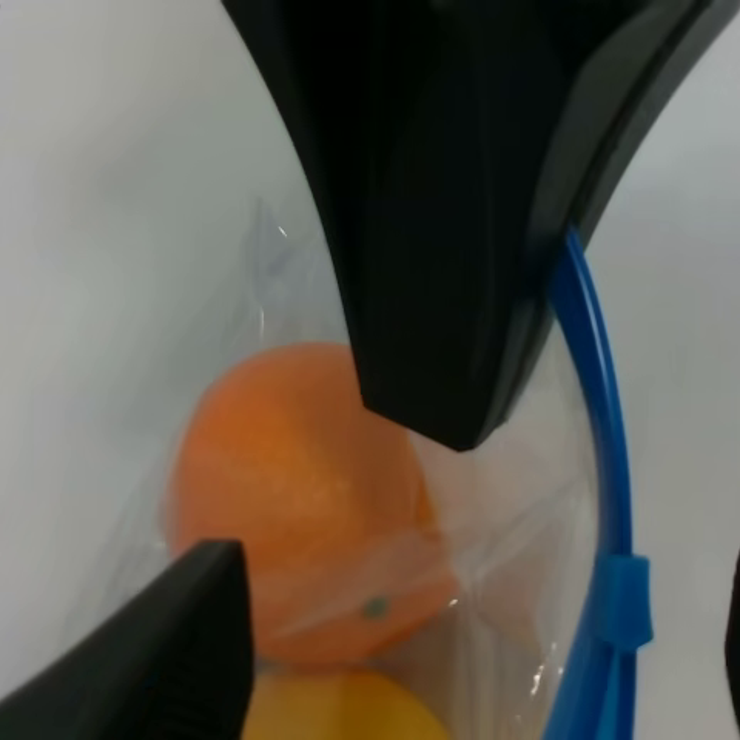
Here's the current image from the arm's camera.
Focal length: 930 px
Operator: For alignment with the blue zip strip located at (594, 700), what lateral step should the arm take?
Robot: 9 mm right.
